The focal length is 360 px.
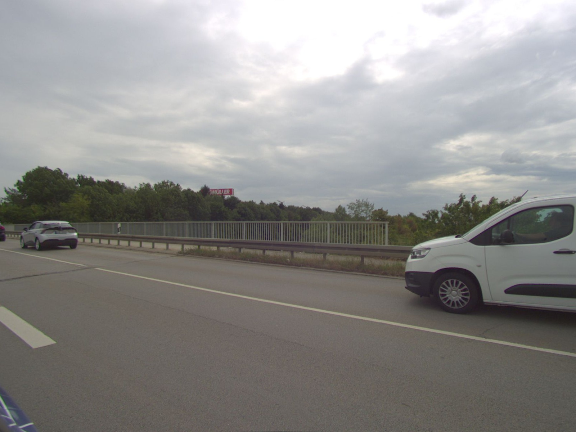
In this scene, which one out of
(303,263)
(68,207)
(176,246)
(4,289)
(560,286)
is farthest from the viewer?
(68,207)

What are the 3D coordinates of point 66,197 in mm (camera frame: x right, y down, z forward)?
(-43163, -3511, 69405)

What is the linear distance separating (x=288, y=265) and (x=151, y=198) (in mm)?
69192

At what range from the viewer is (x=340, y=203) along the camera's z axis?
45.7 m

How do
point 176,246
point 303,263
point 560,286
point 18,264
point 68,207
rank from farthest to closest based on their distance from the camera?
point 68,207 > point 176,246 > point 18,264 > point 303,263 > point 560,286

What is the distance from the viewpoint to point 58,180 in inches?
2767

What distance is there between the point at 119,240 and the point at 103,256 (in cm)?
662

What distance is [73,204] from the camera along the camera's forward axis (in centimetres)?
5924

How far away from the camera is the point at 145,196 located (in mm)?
73323

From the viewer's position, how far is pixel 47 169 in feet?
234

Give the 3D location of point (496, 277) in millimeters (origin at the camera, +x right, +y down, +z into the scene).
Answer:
(3052, 874, 5306)

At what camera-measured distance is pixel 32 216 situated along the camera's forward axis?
6409 centimetres

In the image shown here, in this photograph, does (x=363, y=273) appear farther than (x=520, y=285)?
Yes

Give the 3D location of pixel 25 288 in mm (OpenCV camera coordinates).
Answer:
(-5827, 1566, 7890)

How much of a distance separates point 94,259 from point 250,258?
6.10 m

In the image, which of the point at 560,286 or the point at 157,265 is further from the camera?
the point at 157,265

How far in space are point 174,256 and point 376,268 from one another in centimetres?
827

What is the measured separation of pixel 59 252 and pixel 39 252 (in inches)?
43.1

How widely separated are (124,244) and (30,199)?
61282mm

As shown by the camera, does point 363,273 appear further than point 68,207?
No

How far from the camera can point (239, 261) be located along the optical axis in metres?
12.6

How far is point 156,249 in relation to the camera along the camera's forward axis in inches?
676

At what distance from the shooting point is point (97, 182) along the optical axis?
74315 millimetres
